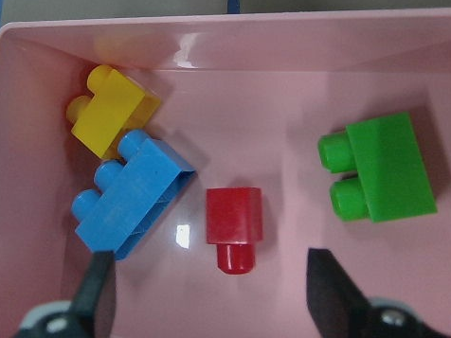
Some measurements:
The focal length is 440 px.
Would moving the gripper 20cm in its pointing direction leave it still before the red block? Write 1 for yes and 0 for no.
0
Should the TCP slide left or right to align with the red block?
right
